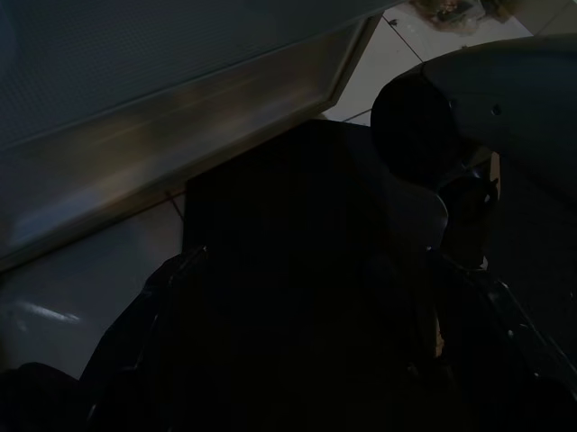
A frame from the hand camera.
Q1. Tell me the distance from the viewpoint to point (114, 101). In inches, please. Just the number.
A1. 10.2

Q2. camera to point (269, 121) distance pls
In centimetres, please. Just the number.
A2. 52.6

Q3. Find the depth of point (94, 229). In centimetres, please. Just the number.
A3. 47.5

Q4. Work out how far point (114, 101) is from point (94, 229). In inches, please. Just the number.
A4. 10.8

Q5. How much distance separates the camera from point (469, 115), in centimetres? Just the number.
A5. 24.9

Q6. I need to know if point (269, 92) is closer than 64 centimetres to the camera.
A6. Yes.

